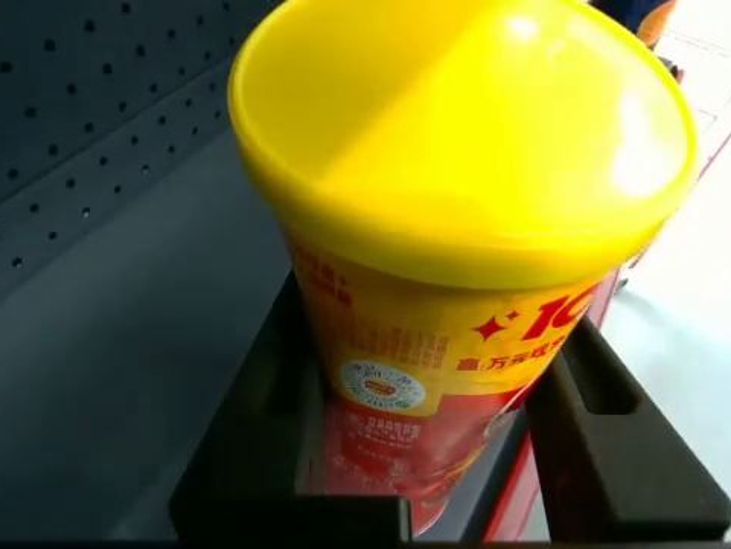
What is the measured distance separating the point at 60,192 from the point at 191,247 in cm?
8.0

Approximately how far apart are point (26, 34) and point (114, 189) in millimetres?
106

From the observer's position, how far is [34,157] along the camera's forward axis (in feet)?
0.913

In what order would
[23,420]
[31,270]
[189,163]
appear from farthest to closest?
[189,163] > [31,270] > [23,420]

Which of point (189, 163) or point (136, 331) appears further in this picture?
point (189, 163)

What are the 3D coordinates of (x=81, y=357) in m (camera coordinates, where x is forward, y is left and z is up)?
(0.280, 0.157, -0.046)

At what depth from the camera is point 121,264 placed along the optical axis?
1.049 feet

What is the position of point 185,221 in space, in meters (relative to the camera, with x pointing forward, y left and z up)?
(0.344, 0.122, 0.036)

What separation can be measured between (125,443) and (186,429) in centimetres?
2.9

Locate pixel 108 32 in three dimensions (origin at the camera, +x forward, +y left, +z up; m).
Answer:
(0.281, 0.142, 0.134)

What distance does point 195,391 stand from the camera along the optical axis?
0.881 feet

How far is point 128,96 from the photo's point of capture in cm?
31.1

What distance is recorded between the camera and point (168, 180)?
1.212ft

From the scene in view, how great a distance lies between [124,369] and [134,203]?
0.428 ft

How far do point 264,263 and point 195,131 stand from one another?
0.425 ft

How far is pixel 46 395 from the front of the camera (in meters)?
0.265

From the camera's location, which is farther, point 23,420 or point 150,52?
point 150,52

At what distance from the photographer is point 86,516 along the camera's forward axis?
23.0cm

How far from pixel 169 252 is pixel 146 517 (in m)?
0.161

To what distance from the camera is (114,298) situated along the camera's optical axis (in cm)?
30.4

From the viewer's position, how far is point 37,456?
0.807ft

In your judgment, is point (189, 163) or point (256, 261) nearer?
point (256, 261)

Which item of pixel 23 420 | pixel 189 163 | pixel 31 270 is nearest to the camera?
pixel 23 420
